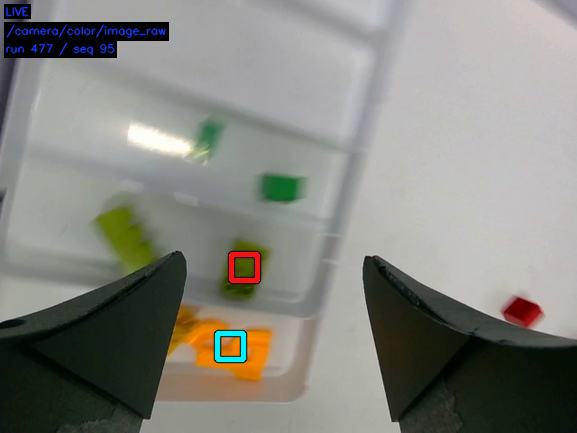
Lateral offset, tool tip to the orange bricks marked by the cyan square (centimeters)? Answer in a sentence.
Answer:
The sideways correction needed to align the end effector with the orange bricks marked by the cyan square is 4.8 cm left.
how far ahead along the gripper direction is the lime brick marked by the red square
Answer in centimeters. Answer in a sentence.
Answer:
The forward distance from the fingertips along the approach axis to the lime brick marked by the red square is 8.1 cm.
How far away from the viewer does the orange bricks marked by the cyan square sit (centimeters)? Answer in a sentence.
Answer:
Relative to the camera, the orange bricks marked by the cyan square sits at a depth of 33.1 cm.
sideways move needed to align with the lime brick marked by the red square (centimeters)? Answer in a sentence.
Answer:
Relative to the jaws, the side-to-side position of the lime brick marked by the red square is 3.2 cm left.
